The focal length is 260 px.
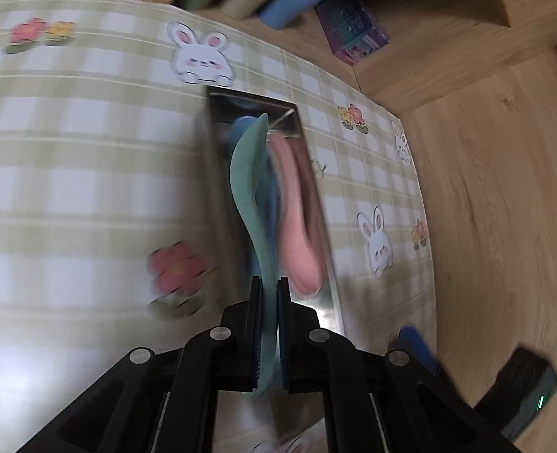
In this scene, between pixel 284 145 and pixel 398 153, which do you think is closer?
pixel 284 145

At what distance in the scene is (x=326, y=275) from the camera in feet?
0.71

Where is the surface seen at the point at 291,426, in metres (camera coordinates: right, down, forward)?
(0.012, 0.159, 0.162)

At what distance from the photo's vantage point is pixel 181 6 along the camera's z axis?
0.770 ft

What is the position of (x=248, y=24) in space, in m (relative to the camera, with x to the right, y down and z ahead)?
(-0.044, -0.309, 0.310)

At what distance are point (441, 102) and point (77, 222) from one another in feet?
2.11

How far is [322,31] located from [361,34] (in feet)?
0.37

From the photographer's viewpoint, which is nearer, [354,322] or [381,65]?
[354,322]

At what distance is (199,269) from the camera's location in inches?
7.37

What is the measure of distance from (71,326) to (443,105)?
677mm

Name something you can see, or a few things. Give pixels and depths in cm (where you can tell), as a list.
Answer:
- green spoon (247, 172)
- wooden floor (503, 189)
- long steel tray (312, 189): 22.2 cm

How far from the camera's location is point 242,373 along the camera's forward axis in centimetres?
6.7

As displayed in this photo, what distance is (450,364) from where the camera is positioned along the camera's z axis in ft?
1.38

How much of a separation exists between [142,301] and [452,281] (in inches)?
21.29

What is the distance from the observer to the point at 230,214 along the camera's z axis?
0.559 ft

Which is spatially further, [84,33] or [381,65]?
[381,65]

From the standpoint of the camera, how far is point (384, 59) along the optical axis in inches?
16.46

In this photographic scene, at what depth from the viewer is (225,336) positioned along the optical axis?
7.7 cm
